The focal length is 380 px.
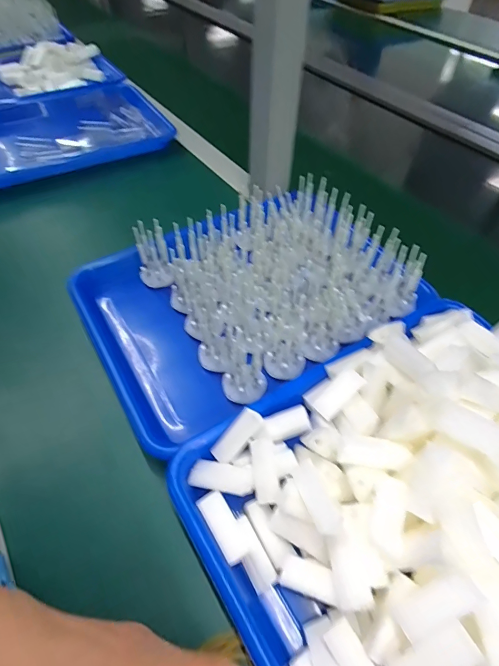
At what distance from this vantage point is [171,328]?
0.399 metres

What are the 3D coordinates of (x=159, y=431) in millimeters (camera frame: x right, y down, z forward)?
(-74, 81, 312)

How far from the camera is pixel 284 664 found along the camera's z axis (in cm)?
23.4

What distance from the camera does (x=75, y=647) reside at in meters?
0.179

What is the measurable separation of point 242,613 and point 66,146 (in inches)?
26.76

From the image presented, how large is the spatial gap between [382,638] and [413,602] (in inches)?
1.00

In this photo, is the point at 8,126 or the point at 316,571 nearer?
the point at 316,571

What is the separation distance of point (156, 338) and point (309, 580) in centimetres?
25.6

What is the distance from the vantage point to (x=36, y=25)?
3.331ft

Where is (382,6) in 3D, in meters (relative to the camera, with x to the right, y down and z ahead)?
(0.440, -1.078, 1.259)

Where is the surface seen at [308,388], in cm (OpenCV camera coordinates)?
(5.1, 4.9, 33.0)

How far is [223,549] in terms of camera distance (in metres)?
0.257

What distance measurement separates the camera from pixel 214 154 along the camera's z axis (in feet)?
2.820

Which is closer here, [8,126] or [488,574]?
[488,574]

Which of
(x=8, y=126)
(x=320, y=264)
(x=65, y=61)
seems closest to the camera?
(x=320, y=264)

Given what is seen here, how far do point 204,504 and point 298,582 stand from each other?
78 millimetres

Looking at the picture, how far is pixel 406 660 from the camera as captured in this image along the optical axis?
0.198 m

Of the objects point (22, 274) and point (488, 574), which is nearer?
point (488, 574)

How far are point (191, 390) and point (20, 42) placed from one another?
2.989 ft

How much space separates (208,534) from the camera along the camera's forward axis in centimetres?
27.6

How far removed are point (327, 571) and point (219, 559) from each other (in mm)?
78

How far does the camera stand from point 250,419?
0.947 feet

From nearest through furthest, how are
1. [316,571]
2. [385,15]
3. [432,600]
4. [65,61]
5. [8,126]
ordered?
[432,600]
[316,571]
[8,126]
[65,61]
[385,15]
